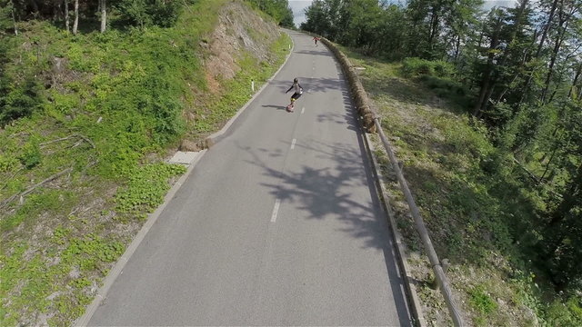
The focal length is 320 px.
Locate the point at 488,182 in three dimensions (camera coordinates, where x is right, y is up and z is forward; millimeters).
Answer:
(9095, -857, 14828)

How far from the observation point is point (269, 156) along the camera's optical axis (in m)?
13.3

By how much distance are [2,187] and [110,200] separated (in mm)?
3324

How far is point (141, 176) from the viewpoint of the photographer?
11117mm

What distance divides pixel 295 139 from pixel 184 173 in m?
5.46

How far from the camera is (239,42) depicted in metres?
26.1

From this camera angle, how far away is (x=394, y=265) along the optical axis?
845cm

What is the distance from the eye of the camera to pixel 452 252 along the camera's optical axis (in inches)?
374

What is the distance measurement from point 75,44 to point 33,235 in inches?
470

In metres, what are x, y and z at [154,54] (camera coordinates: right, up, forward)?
(-6.98, 5.59, 16.44)

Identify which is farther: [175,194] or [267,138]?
[267,138]

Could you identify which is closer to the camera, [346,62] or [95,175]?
[95,175]

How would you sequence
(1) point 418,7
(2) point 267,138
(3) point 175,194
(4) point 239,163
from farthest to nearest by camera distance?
(1) point 418,7, (2) point 267,138, (4) point 239,163, (3) point 175,194

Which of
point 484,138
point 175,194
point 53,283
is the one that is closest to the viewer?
point 53,283

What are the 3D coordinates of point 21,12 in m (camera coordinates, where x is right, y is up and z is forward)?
(-14.97, 8.41, 17.91)

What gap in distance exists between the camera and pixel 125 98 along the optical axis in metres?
13.7

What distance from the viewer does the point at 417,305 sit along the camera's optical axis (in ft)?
23.6

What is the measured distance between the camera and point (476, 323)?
737cm

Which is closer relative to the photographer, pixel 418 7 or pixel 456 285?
pixel 456 285

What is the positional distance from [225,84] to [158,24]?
5369 mm

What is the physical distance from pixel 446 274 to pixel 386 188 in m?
3.78

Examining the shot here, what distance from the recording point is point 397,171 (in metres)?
11.5

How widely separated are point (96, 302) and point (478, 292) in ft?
30.0
